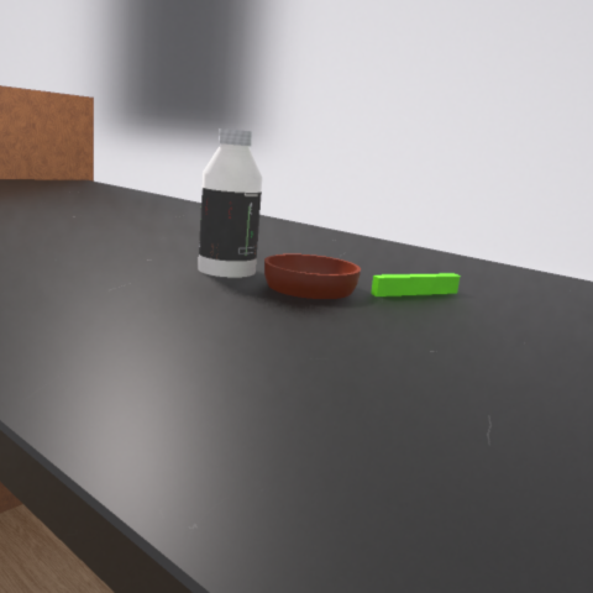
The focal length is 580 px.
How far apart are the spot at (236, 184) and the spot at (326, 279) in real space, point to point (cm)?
12.1
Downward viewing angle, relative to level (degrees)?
15
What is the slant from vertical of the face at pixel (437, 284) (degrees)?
0
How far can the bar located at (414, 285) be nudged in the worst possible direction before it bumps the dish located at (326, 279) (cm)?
1.2
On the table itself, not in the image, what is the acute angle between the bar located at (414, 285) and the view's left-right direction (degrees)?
27
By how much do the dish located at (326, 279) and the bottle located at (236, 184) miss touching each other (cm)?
1.9
